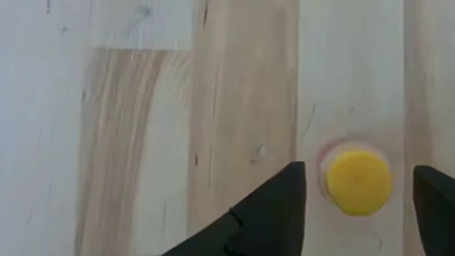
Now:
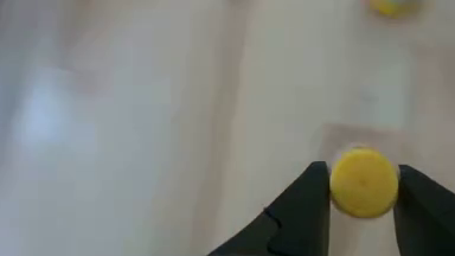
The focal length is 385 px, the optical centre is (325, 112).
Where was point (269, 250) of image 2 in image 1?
on the gripper
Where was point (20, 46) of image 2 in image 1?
out of view
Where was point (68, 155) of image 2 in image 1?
out of view
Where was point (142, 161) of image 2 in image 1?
out of view
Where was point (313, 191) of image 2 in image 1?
on the gripper
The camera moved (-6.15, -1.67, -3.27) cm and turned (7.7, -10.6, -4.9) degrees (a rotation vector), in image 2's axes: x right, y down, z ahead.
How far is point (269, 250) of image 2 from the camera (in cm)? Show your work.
Same point in image 1: it moves with the camera, so can't triangulate
Depth by eye ≈ 6.0 cm
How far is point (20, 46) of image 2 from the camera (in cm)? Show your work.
Same point in image 1: out of view, so can't triangulate
Depth by eye ≈ 23.9 cm
